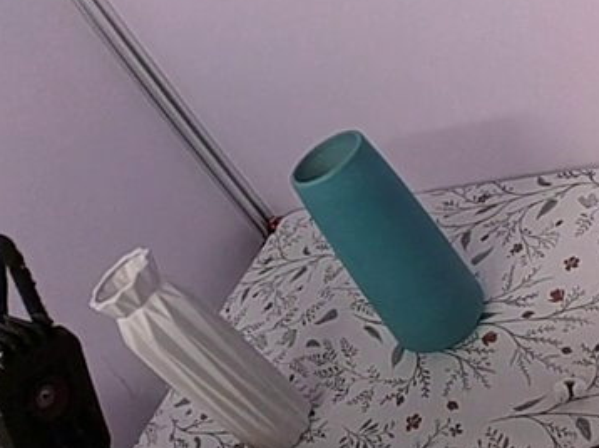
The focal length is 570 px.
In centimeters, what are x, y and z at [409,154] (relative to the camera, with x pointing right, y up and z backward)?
(13.9, 8.8, -71.4)

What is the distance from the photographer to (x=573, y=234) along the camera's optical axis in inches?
20.71

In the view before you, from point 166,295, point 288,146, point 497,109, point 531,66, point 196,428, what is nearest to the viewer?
point 166,295

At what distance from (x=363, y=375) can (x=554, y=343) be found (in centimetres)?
19.9

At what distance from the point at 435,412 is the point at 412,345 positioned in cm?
7.5

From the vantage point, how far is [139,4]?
29.73 inches

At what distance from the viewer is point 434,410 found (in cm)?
48.0

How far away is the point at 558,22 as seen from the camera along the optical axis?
0.483m

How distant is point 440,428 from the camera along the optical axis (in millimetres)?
460

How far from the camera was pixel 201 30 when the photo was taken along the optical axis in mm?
734

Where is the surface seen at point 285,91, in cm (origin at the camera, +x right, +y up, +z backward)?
(-2.0, 17.5, -74.3)

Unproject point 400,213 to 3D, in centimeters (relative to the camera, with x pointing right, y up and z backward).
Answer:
(8.2, 0.9, -46.0)

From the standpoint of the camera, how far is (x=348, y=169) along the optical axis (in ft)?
1.430

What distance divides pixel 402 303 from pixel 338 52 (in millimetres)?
318

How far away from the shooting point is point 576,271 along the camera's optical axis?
0.492 meters

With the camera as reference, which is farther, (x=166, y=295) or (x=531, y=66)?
(x=531, y=66)

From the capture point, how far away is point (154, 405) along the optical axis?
80.6 cm

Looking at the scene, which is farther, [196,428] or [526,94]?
[196,428]

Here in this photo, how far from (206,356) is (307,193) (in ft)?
0.548

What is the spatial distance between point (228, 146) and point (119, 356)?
361 mm

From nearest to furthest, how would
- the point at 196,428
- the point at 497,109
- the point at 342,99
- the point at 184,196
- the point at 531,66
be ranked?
the point at 531,66, the point at 497,109, the point at 196,428, the point at 342,99, the point at 184,196

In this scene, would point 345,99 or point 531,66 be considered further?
point 345,99

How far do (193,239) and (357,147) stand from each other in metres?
0.507
